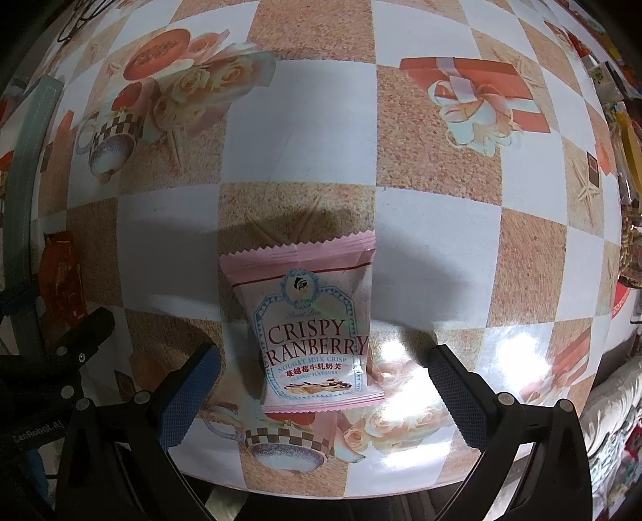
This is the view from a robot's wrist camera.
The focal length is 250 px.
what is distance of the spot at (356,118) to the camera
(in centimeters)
15.2 cm, roughly.
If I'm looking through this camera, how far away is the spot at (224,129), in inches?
Looks like 6.0 in.
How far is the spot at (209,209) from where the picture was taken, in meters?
The camera is 0.163 m from the spot at (209,209).
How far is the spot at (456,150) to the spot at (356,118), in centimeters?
About 8.0 cm, straight-line.
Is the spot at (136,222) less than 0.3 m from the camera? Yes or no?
yes
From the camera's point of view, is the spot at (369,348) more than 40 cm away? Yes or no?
no
